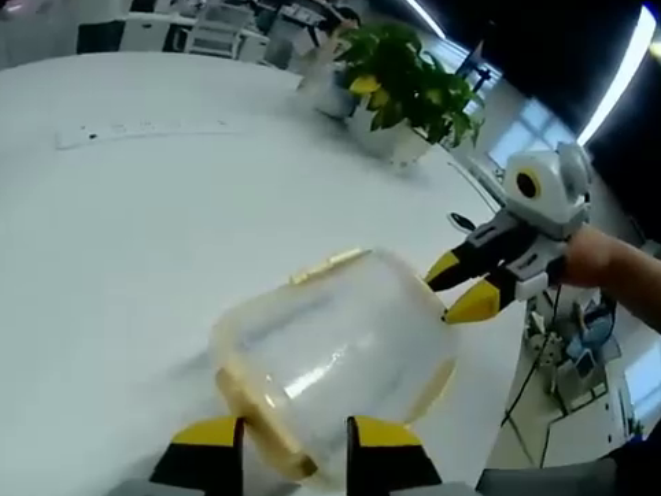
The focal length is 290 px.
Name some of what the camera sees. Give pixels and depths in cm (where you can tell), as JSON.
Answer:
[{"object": "potted green plant", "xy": [405, 82], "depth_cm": 51.7}, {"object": "yellow latch", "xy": [272, 440], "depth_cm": 9.9}, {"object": "round white table", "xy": [69, 261], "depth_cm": 15.6}, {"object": "clear plastic container", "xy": [338, 348]}]

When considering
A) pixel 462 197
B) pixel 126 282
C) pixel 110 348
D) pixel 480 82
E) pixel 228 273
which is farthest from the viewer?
pixel 480 82

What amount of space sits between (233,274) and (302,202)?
0.161 m

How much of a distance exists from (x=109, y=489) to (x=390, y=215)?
489 mm

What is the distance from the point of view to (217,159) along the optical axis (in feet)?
1.121

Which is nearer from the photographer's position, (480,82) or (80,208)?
(80,208)

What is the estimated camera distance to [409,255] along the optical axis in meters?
0.418

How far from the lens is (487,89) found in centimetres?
440.0

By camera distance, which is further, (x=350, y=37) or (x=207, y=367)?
(x=350, y=37)

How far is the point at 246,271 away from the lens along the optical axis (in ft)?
0.802

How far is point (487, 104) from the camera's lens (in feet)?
14.734

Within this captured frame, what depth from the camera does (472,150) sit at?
4892 mm

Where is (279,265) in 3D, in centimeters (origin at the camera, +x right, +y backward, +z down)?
(-4.8, -27.0, 1.6)

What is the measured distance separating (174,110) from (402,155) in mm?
475

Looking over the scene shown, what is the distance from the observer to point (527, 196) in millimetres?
209

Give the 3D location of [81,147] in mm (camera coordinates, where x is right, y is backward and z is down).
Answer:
(-289, -236, -136)

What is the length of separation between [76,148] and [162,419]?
32.2 cm

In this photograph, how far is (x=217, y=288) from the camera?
21.7 cm
